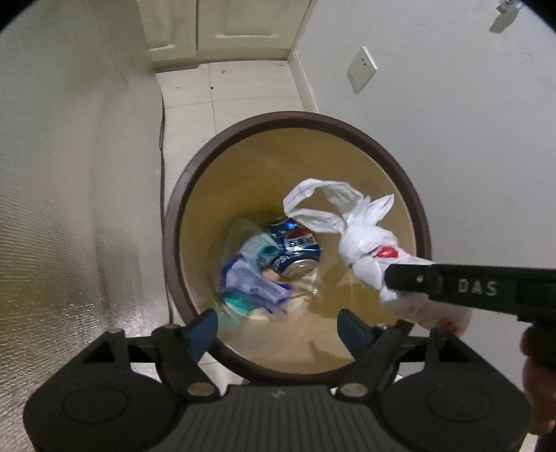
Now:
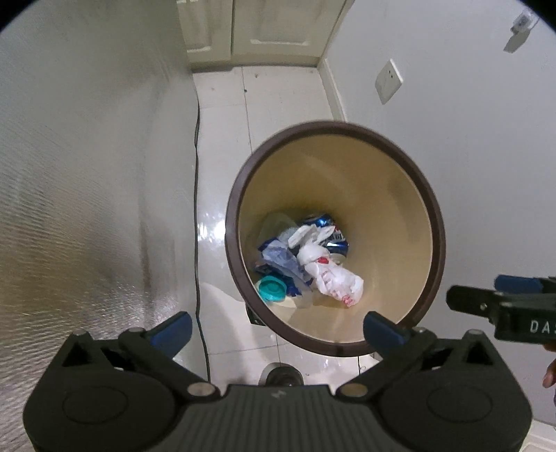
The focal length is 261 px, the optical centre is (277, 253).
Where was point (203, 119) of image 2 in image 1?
[168, 120]
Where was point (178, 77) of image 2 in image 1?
[136, 76]
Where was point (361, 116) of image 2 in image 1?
[333, 109]
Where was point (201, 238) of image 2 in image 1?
hidden
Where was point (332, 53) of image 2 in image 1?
[301, 45]
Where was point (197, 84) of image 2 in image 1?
[161, 83]
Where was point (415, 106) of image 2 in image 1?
[390, 94]
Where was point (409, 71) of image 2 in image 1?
[383, 58]
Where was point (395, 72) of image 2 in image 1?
[369, 60]
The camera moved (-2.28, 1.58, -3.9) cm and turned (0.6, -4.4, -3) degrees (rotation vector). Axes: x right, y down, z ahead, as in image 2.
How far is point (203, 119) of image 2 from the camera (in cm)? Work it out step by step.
Match in image 1: (168, 120)
Lens distortion: too large to triangulate
Depth by eye ≈ 77.4 cm
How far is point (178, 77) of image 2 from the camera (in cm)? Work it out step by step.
Match in image 1: (136, 76)
Lens distortion: too large to triangulate
Depth by eye ≈ 50.7 cm
